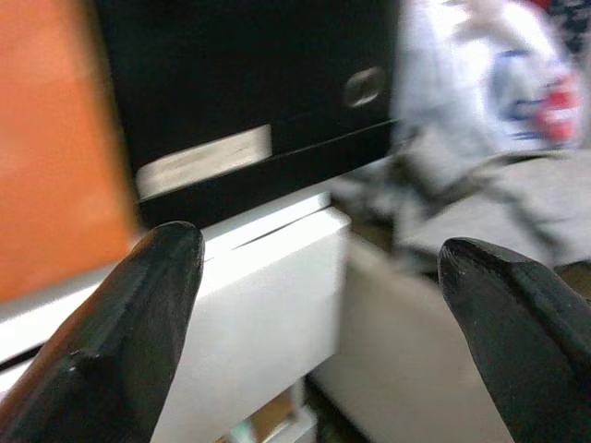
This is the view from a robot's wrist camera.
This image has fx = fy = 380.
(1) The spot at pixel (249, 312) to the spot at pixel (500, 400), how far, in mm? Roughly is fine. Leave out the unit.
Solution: 206
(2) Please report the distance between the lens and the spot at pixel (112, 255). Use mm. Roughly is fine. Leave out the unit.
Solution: 199
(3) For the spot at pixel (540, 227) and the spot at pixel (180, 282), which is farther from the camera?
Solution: spot at pixel (540, 227)
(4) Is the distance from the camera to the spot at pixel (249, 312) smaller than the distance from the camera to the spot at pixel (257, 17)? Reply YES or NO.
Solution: NO
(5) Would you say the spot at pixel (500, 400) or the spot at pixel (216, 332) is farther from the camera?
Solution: spot at pixel (216, 332)
